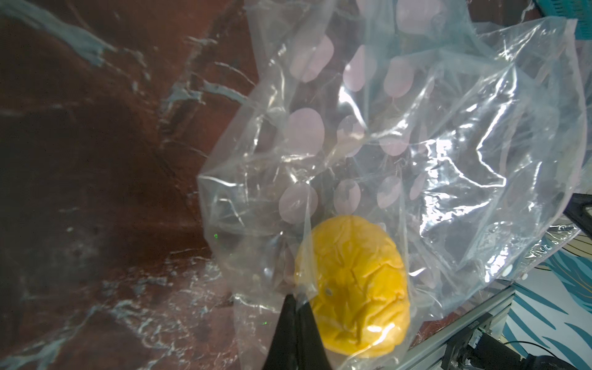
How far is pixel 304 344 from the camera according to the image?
6.5 centimetres

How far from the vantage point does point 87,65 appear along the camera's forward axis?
2.90 inches

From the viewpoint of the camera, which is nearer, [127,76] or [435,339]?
[127,76]

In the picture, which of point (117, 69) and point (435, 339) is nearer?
point (117, 69)

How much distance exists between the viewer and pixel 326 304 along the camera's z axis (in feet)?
0.330

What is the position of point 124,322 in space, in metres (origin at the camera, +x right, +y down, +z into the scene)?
(-0.080, 0.061, 0.097)

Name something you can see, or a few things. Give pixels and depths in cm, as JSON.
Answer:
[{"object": "pear", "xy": [355, 288], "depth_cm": 10.0}]

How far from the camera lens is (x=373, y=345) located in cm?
9.5

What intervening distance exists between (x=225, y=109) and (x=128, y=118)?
0.125ft

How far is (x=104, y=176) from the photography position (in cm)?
8.2

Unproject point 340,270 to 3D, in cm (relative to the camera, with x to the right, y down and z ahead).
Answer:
(2.3, 4.1, 10.4)

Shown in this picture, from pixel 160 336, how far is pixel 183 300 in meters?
0.020

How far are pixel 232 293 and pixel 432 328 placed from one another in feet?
1.103

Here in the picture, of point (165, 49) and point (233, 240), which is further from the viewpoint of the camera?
point (233, 240)

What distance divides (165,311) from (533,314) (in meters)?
0.872

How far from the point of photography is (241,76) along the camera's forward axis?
0.100 meters

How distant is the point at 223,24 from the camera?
92 millimetres

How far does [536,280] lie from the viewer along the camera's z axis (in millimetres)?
549
